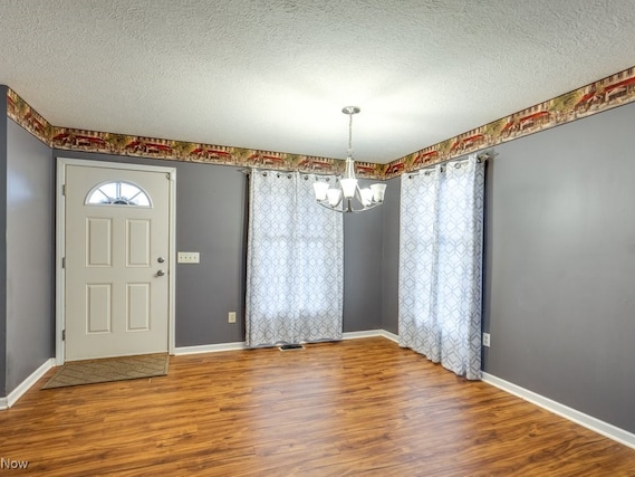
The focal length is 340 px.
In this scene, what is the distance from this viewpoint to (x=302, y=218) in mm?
4368

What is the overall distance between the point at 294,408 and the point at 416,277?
7.11 feet

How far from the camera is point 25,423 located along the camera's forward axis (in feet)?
7.91

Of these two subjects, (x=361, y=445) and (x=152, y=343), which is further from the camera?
(x=152, y=343)

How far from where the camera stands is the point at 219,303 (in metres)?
4.09

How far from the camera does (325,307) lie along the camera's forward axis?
4.47 meters

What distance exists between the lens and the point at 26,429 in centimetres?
234

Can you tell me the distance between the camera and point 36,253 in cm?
317

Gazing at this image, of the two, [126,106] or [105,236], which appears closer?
[126,106]

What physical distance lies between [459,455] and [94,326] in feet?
12.1

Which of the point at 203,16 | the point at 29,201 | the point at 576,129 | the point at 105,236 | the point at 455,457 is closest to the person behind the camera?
the point at 203,16

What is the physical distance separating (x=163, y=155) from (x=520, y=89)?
3.57 m

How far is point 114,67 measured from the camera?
227 cm

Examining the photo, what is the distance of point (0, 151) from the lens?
258 cm

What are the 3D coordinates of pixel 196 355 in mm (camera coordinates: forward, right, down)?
(3909, -1386, 1352)

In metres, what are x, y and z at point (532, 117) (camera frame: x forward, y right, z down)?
(2.81, 1.82, -1.02)

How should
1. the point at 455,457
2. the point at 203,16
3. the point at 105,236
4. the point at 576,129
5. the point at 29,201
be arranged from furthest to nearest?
the point at 105,236 > the point at 29,201 > the point at 576,129 > the point at 455,457 > the point at 203,16

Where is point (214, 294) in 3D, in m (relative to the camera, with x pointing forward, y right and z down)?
(4.09, -1.23, 0.67)

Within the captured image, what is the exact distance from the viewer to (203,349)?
404cm

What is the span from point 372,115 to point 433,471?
2675mm

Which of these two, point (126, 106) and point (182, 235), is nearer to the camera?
point (126, 106)

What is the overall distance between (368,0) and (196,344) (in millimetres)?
3785

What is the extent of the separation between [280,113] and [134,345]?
9.79 feet
